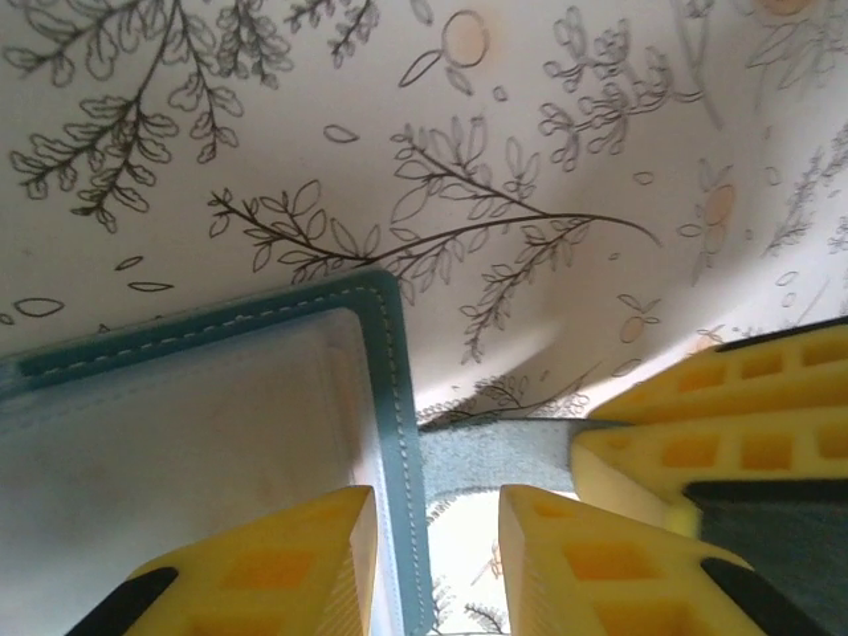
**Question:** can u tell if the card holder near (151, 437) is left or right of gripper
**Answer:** left

